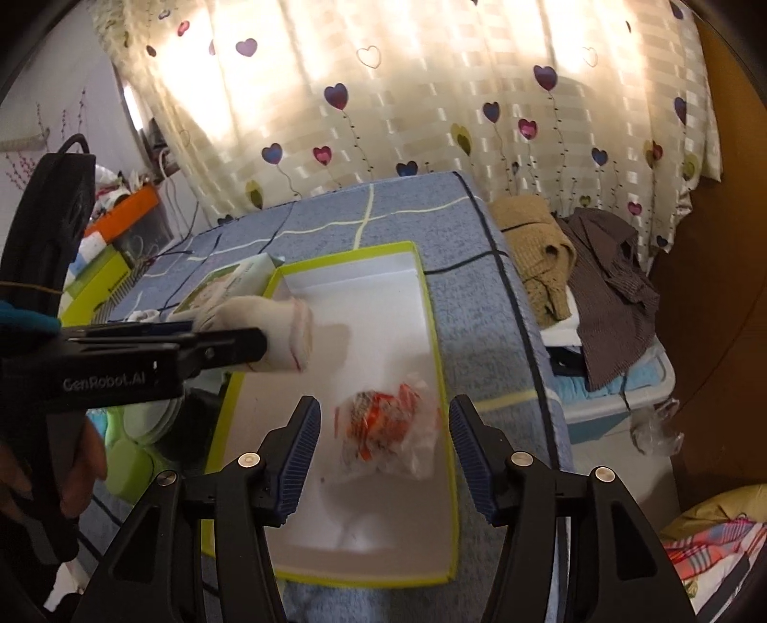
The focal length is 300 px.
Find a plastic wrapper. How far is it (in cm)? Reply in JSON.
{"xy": [389, 433], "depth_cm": 15.5}
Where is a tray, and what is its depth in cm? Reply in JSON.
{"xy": [379, 531], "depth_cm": 14.0}
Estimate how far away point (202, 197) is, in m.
0.571
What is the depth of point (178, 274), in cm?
48.4
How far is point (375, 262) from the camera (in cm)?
30.2
